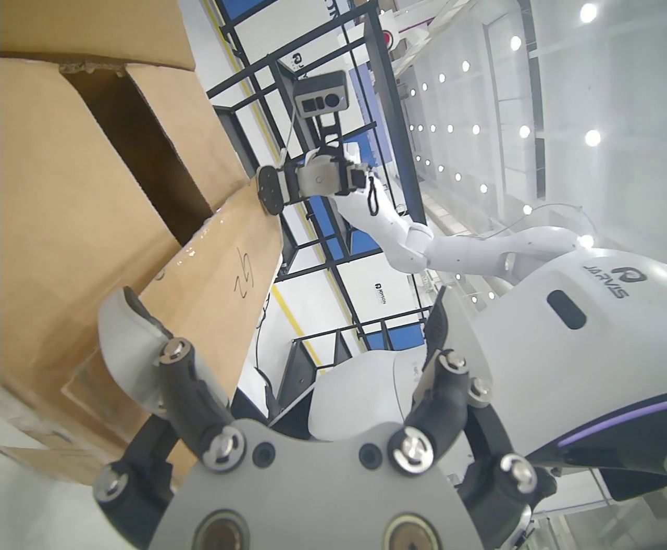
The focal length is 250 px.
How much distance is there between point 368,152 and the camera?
108.16 inches

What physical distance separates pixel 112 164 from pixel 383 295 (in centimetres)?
369.0

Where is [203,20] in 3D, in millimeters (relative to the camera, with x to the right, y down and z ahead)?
(-1023, -2302, 2037)

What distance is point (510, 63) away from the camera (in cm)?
368.3

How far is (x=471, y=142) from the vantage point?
15.106 feet

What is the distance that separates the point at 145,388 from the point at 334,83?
0.34 meters

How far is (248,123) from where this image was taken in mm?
2497

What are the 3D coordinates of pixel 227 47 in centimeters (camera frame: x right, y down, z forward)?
(-91.0, -233.6, 237.1)

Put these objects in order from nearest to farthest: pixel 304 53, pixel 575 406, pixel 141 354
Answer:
pixel 141 354 < pixel 575 406 < pixel 304 53

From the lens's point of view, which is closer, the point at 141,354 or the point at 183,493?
the point at 183,493

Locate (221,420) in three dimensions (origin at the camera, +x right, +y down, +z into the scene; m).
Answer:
(-0.027, 0.039, 0.068)

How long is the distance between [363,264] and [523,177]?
3.57 meters

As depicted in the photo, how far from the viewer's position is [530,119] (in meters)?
3.83

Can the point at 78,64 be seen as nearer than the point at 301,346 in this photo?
Yes

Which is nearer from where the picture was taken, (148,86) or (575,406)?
(148,86)

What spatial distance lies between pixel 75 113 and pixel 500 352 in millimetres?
484

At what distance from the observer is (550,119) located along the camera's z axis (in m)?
3.54

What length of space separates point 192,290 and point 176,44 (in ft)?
0.79

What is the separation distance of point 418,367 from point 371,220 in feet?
0.89

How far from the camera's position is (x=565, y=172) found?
146.79 inches

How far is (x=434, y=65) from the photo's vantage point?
4569mm

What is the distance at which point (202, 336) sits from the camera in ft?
0.55

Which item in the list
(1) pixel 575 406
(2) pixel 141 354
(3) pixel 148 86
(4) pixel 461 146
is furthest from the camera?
(4) pixel 461 146
